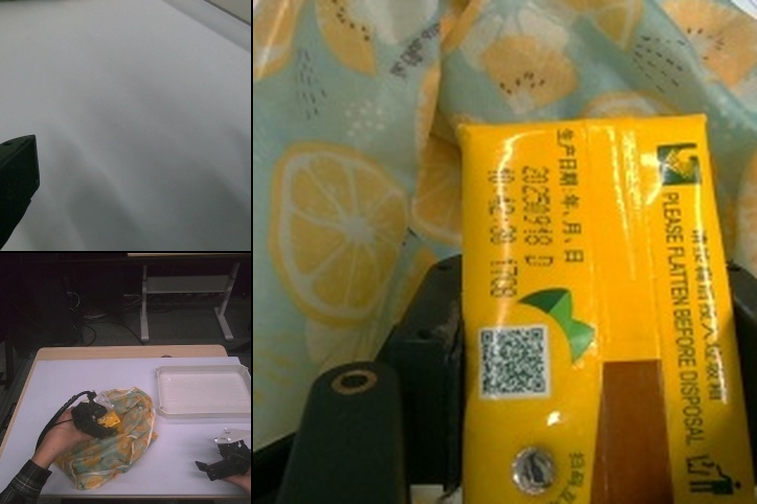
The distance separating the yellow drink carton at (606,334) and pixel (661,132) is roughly 0.034m.
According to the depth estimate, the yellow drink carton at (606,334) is 0.077m from the camera.
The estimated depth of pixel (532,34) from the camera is 0.149m.
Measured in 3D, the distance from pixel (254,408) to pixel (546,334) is 0.070m.
